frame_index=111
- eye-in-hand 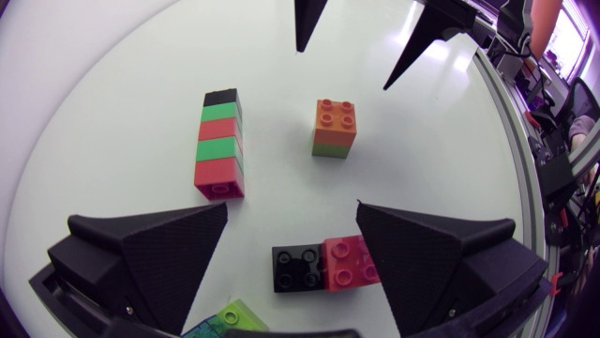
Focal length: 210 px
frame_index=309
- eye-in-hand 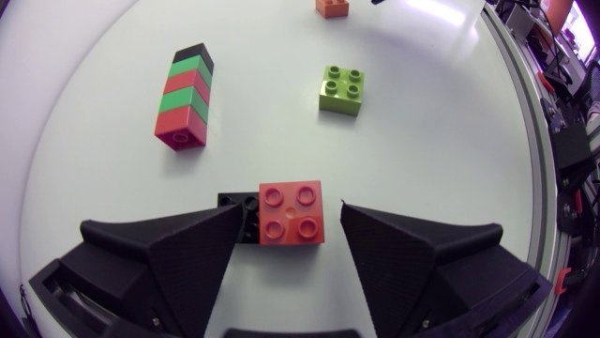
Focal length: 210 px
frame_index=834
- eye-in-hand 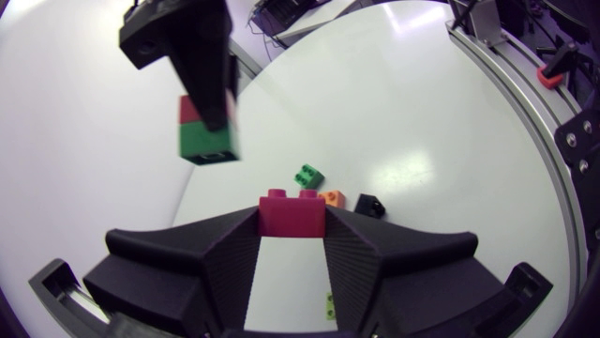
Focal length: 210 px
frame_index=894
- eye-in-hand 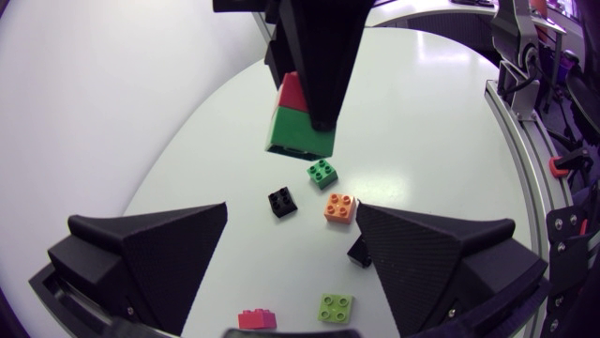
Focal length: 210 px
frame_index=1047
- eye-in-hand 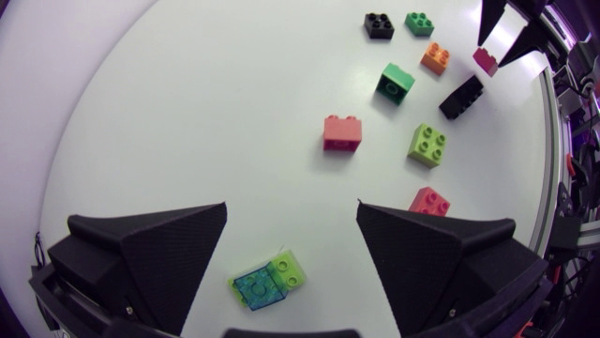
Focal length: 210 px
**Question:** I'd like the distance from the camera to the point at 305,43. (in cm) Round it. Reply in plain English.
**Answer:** The point at 305,43 appears at a camera distance of 24 centimetres.

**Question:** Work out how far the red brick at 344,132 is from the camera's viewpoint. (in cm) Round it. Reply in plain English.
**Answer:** The photo places the red brick at 344,132 at a depth of 17 centimetres.

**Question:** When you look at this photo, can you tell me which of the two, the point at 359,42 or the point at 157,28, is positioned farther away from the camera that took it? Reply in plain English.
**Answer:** Out of the point at 359,42 and the point at 157,28, the one further from the camera is the point at 157,28.

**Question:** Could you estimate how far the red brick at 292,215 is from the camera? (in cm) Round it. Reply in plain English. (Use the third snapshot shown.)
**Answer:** The camera's distance to the red brick at 292,215 comes out to 10 centimetres.

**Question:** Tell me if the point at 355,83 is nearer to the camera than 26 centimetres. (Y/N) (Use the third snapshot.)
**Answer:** N

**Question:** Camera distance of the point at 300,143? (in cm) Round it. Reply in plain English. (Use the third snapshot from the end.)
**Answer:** Relative to the camera, the point at 300,143 sits at a depth of 39 centimetres.

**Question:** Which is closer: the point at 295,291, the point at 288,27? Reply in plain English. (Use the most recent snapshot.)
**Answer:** Comparing how far the point at 295,291 and the point at 288,27 are from the camera, the nearer is the point at 295,291.

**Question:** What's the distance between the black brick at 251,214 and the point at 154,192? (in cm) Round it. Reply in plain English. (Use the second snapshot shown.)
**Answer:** A straight line from the black brick at 251,214 to the point at 154,192 would be 10 centimetres long.

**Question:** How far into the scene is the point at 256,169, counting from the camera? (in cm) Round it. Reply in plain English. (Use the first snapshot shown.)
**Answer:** The estimated depth of the point at 256,169 from the camera is 18 centimetres.

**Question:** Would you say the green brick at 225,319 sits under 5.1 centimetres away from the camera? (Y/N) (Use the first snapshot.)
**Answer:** N

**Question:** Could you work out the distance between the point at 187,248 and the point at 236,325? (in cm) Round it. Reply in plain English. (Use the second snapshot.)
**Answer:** The real-world distance between the point at 187,248 and the point at 236,325 is approximately 10 centimetres.

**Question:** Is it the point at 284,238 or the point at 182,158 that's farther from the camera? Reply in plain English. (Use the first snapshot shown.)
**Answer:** Of the two, the point at 284,238 and the point at 182,158, the farther is the point at 182,158.

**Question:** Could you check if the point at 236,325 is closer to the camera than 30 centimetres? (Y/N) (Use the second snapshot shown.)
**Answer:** Y

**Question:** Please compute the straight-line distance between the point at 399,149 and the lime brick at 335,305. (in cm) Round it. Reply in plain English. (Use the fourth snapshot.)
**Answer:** A straight line from the point at 399,149 to the lime brick at 335,305 would be 23 centimetres long.

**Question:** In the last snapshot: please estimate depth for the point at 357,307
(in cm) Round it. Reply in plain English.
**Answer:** The point at 357,307 lies at roughly 15 centimetres from the camera.

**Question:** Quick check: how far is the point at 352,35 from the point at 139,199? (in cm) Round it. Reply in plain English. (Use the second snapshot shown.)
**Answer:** Measured in 3D, the distance from the point at 352,35 to the point at 139,199 is 27 centimetres.

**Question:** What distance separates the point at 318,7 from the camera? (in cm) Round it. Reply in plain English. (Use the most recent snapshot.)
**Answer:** Looking through the camera, the point at 318,7 is about 26 centimetres away.

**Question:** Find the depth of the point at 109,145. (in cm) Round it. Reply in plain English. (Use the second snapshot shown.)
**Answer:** The point at 109,145 has a depth from the camera of 18 centimetres.

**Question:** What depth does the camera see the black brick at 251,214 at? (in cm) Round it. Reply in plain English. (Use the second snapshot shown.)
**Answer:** In camera coordinates, the black brick at 251,214 has a depth of 12 centimetres.

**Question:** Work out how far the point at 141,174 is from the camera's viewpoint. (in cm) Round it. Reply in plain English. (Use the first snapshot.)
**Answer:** Seen from the camera, the point at 141,174 lies at a depth of 18 centimetres.

